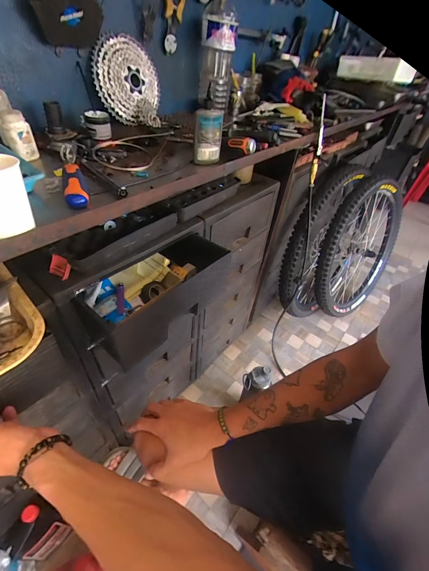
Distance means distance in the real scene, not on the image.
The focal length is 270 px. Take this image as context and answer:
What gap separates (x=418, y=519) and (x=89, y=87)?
0.938 meters

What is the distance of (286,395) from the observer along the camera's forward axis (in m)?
0.441

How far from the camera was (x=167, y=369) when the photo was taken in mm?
938

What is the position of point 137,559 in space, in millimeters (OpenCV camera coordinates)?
(-75, 268, 268)

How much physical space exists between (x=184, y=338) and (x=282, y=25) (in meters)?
1.316

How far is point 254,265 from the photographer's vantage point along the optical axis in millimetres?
1060

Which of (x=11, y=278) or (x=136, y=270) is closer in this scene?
(x=11, y=278)

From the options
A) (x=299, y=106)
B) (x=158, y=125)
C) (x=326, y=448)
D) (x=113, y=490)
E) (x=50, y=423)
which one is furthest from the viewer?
(x=299, y=106)

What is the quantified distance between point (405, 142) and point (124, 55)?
214.4 centimetres

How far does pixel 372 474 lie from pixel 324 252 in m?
0.945

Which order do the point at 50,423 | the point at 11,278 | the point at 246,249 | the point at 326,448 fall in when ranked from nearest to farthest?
the point at 11,278 → the point at 326,448 → the point at 50,423 → the point at 246,249

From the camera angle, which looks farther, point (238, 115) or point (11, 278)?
point (238, 115)

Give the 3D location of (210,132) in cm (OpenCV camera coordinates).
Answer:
(-0.9, -31.3, 56.1)

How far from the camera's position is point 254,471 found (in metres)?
0.507

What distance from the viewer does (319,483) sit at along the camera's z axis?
0.490 m

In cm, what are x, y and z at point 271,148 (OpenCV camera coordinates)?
(14.0, -33.7, 67.1)

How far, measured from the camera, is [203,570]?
0.258 metres

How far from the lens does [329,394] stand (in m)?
0.421

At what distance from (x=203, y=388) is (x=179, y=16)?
1.236m

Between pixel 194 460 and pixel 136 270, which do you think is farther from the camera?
pixel 136 270

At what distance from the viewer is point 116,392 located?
74.3 centimetres

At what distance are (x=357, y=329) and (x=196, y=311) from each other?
1.181 metres

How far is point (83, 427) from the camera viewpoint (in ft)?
2.323
